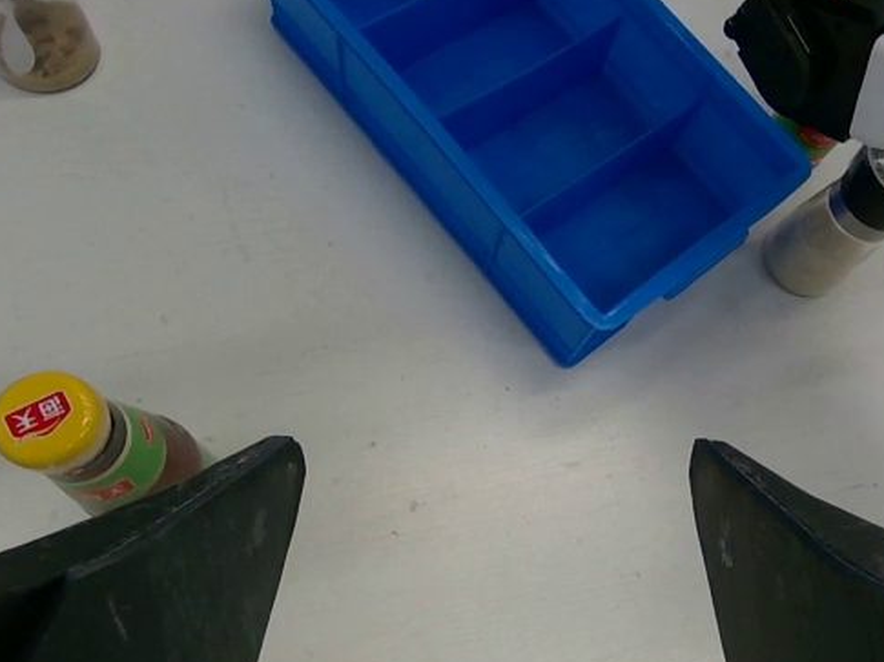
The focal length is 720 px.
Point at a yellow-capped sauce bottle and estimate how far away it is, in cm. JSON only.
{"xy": [113, 453], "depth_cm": 25.7}
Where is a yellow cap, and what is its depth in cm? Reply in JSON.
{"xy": [51, 420], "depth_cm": 23.2}
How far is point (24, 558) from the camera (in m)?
0.084
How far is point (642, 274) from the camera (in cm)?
50.3
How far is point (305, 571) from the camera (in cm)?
40.8
